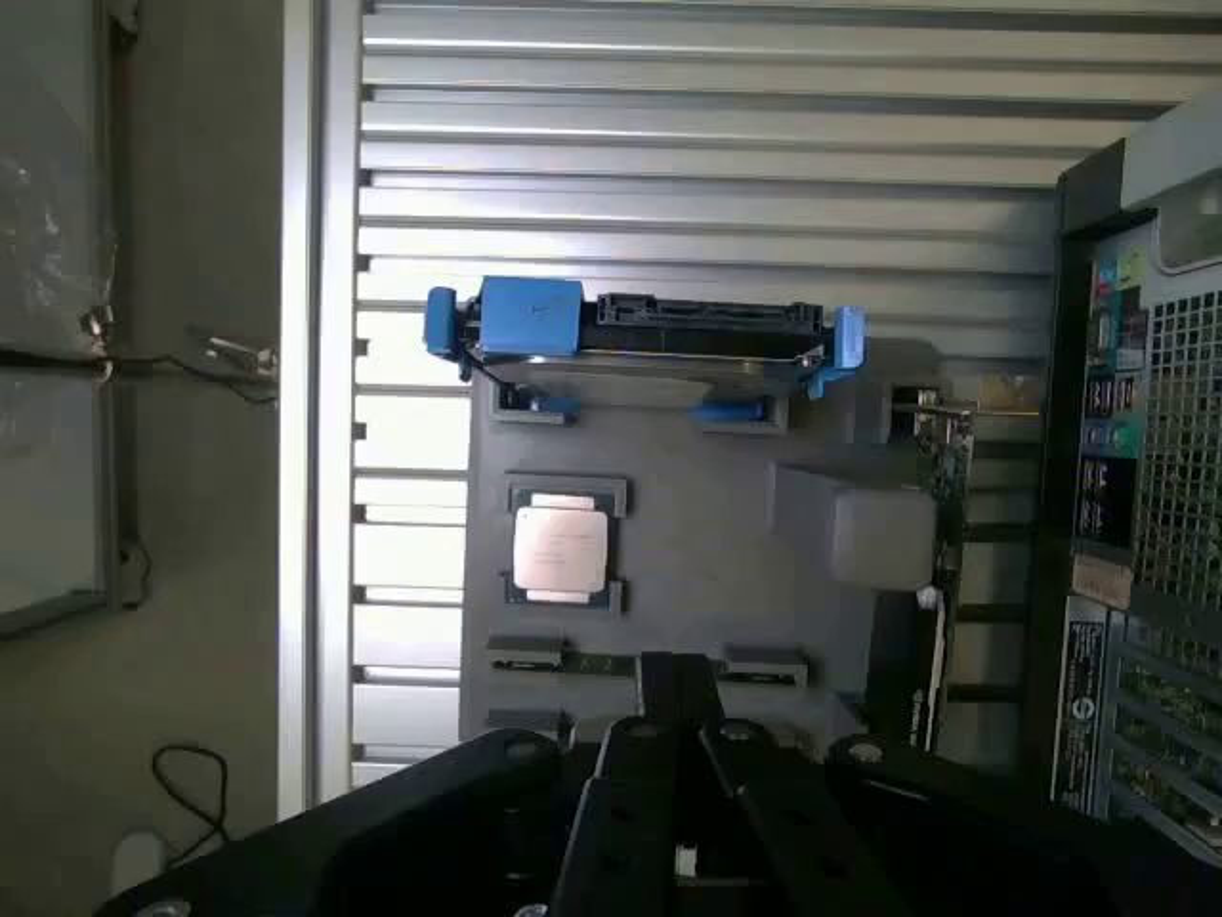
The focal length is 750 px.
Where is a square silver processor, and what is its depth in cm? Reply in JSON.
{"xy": [558, 543], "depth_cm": 34.0}
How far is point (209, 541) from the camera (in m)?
1.231
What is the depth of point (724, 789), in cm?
9.7
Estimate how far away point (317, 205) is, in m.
0.361
